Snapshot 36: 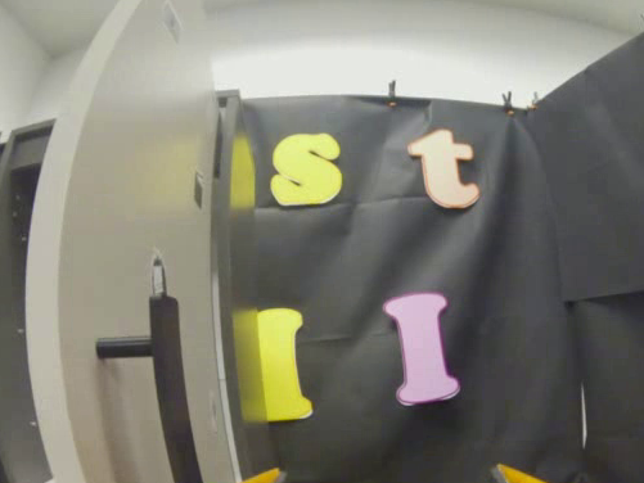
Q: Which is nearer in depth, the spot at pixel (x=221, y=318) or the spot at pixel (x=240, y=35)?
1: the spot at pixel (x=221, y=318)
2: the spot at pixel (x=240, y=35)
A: 1
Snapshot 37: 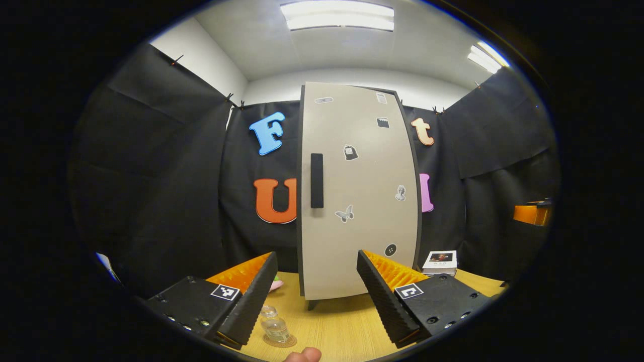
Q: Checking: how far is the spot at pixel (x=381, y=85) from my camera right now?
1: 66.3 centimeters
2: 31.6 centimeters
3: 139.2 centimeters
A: 3
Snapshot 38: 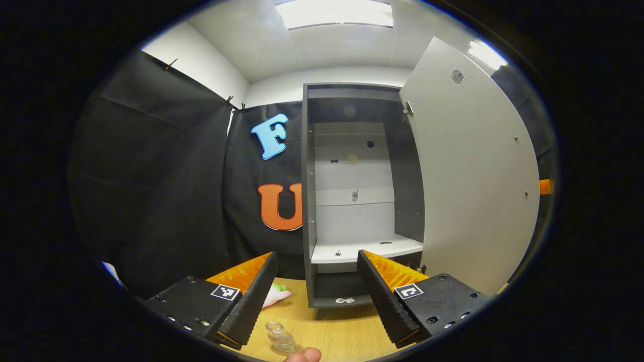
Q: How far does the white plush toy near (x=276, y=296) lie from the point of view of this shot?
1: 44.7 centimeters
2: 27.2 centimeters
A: 1
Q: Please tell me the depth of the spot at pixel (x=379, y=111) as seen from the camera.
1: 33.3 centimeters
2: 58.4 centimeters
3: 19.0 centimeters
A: 2
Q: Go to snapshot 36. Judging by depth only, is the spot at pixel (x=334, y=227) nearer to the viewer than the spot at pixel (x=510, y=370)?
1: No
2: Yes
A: 1
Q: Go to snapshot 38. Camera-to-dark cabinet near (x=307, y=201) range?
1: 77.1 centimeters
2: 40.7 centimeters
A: 2
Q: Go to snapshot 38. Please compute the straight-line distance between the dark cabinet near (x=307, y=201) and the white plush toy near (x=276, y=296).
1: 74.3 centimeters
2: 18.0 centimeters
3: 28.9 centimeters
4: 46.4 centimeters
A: 4
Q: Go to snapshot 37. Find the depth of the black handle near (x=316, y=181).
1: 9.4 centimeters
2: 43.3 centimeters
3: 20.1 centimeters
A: 2
